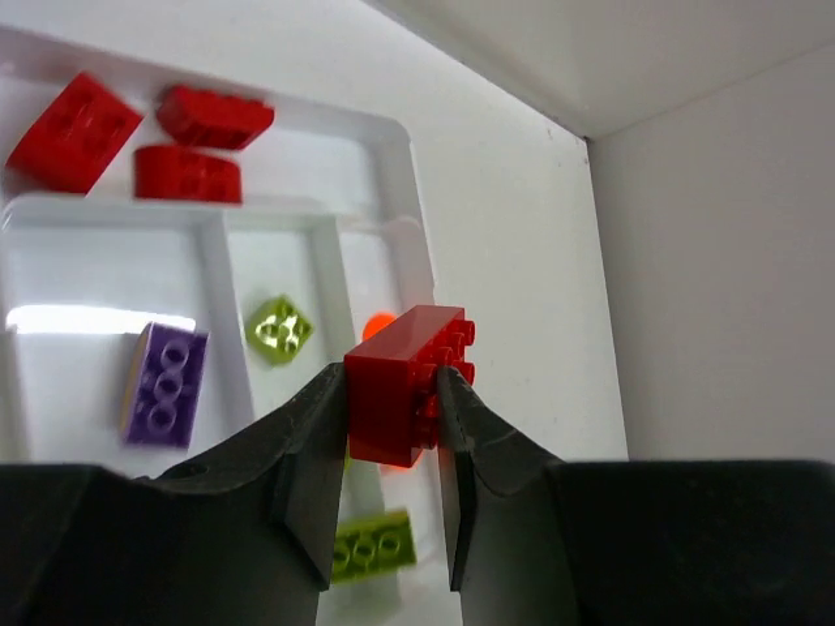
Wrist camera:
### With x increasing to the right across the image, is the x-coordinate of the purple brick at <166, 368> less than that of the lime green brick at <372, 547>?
yes

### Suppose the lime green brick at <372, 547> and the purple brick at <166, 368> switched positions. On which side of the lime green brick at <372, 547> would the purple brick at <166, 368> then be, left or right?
right

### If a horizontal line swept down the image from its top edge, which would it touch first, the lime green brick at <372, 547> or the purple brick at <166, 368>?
the purple brick

